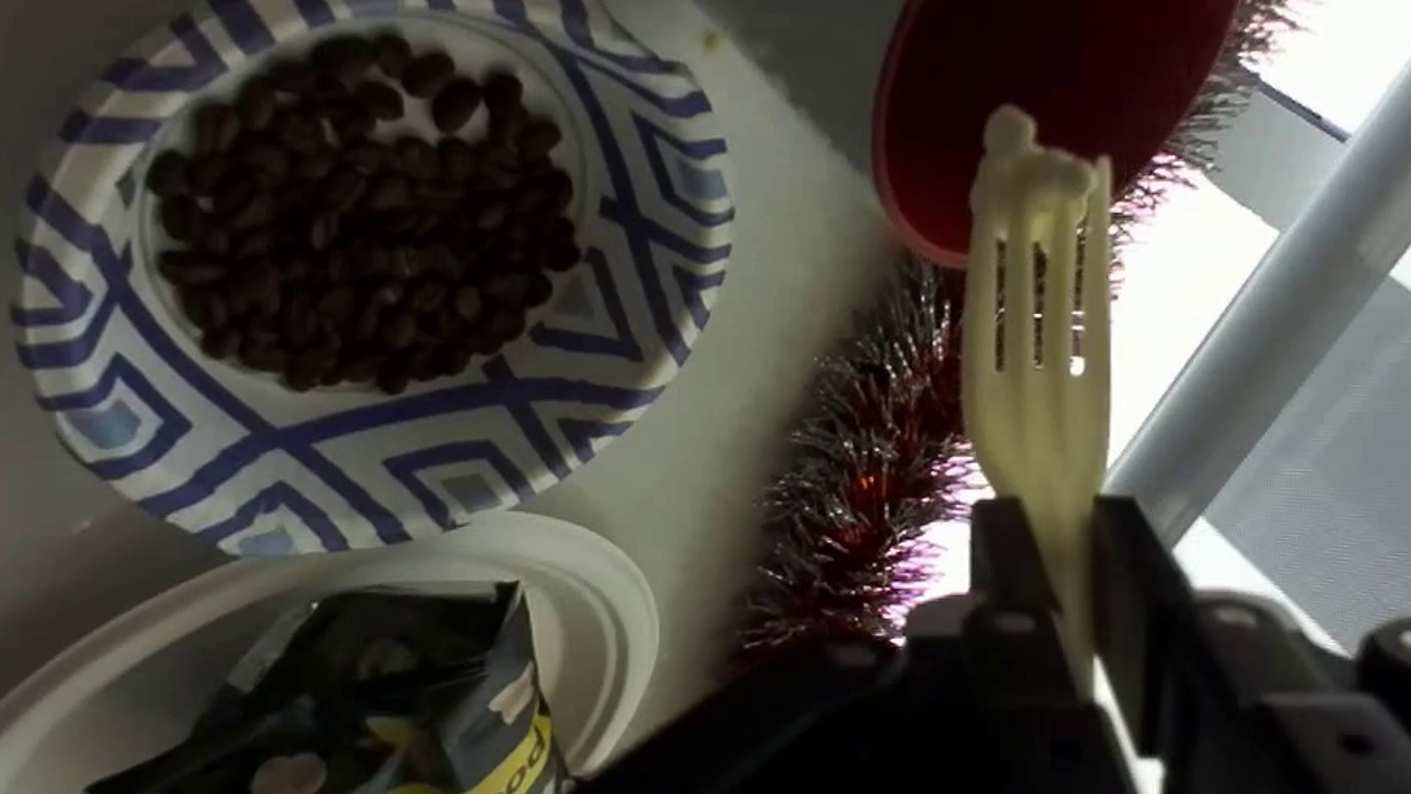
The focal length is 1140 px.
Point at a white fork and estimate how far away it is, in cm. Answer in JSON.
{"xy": [1035, 379], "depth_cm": 17.3}
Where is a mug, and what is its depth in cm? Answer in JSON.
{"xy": [1062, 38], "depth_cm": 23.9}
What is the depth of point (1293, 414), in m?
0.481
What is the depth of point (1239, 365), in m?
0.485
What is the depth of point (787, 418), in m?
0.410
